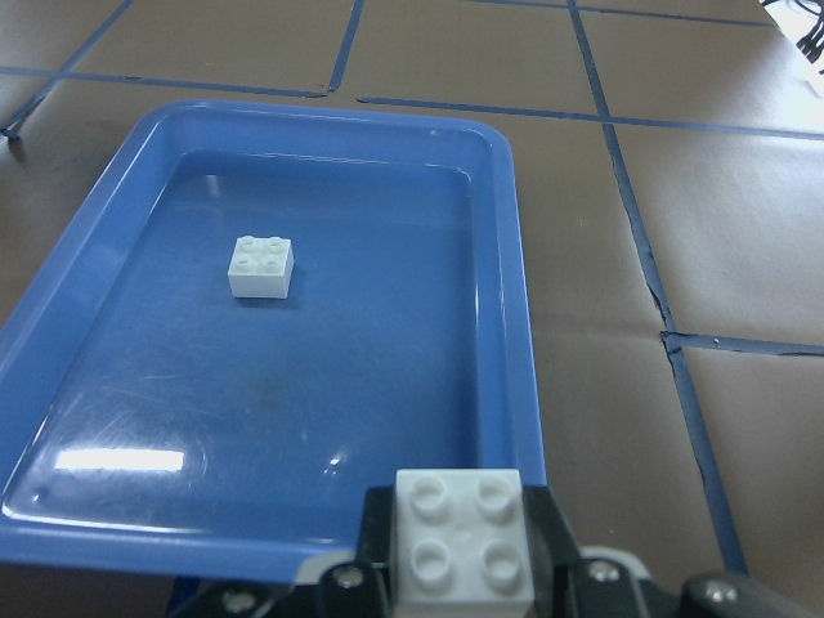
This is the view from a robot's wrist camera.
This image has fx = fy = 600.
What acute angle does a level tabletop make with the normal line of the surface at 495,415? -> 17 degrees
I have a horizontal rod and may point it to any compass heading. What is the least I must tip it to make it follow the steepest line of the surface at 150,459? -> 0 degrees
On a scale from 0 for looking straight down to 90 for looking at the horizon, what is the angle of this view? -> 42 degrees
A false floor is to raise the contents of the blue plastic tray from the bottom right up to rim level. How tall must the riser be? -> 3 centimetres
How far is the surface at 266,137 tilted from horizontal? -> 74 degrees
